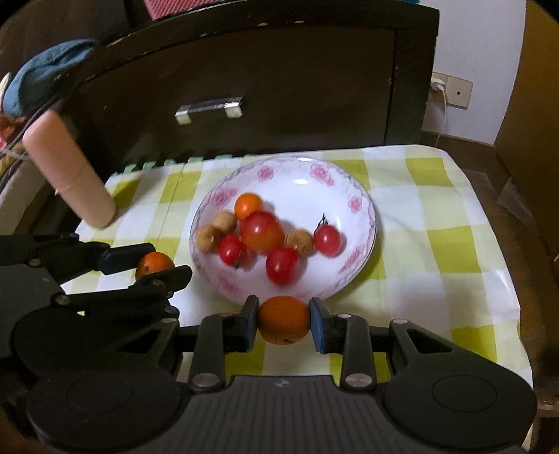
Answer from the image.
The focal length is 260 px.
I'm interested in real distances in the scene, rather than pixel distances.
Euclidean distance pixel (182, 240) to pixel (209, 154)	150 millimeters
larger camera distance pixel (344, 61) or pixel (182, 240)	pixel (182, 240)
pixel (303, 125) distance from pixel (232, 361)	285 millimeters
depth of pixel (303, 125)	313 millimeters
